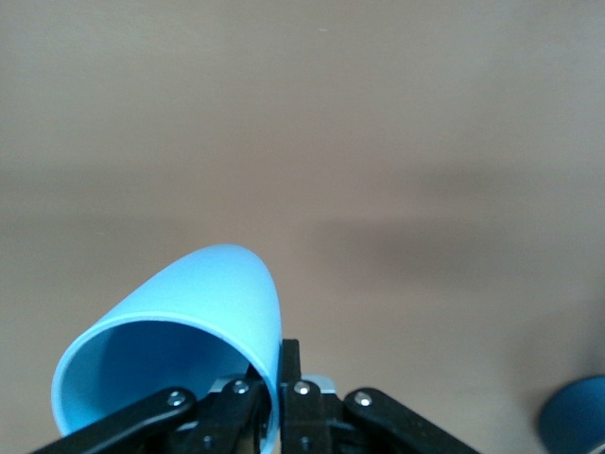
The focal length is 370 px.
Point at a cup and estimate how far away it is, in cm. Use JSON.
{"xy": [189, 304], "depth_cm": 12.3}
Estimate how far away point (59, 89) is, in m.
0.373
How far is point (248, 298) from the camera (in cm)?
15.5
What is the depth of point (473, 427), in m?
0.513
